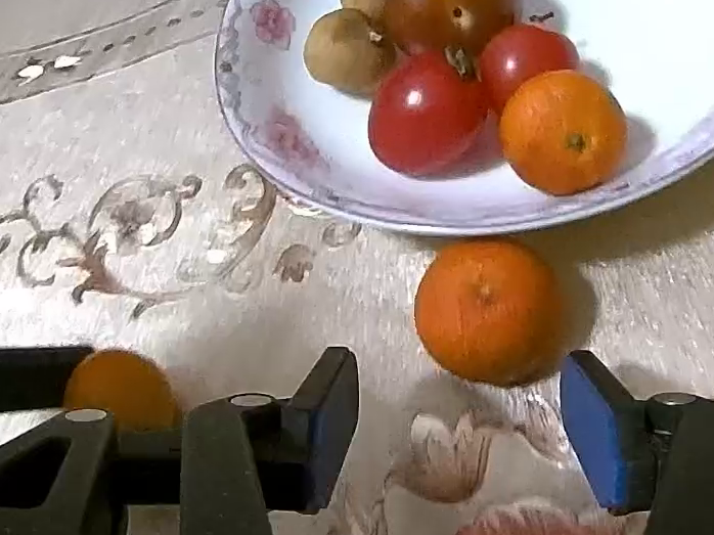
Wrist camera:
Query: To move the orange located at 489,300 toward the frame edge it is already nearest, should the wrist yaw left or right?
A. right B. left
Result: B.
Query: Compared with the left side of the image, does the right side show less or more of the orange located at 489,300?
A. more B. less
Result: A.
